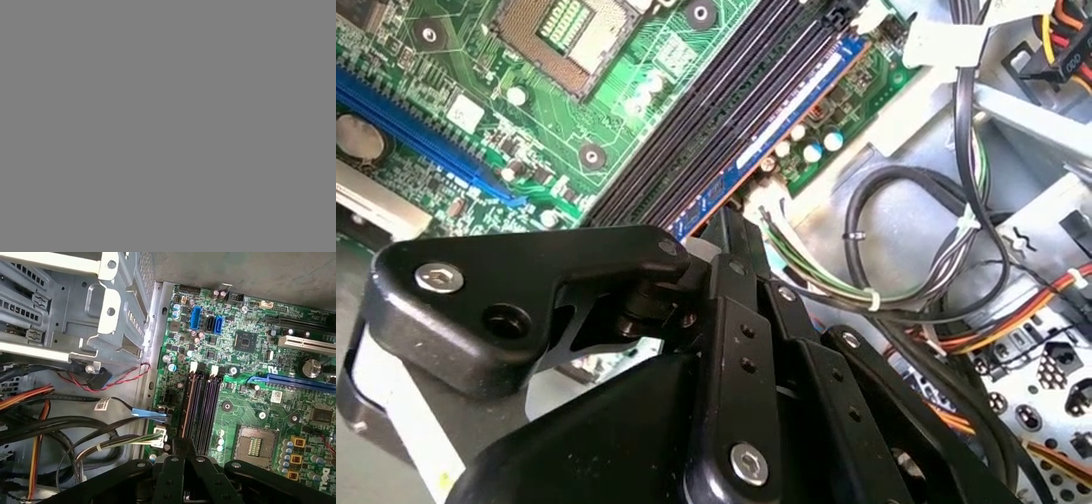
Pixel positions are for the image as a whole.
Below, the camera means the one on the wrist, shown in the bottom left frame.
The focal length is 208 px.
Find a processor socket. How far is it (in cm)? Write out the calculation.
Pixel: (255, 444)
Edges: (236, 442), (274, 449)
Size in pixels = sqrt((274 - 236)**2 + (449 - 442)**2) = 39 px
Real size ~ 4.3 cm
Depth = focal length * real size / size in pixels = 208 * 4.3 / 39 = 22.9 cm
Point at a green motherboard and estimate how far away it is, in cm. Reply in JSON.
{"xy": [252, 388], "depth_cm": 22.2}
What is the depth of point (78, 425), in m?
0.191
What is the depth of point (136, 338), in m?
0.171
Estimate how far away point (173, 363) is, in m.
0.222
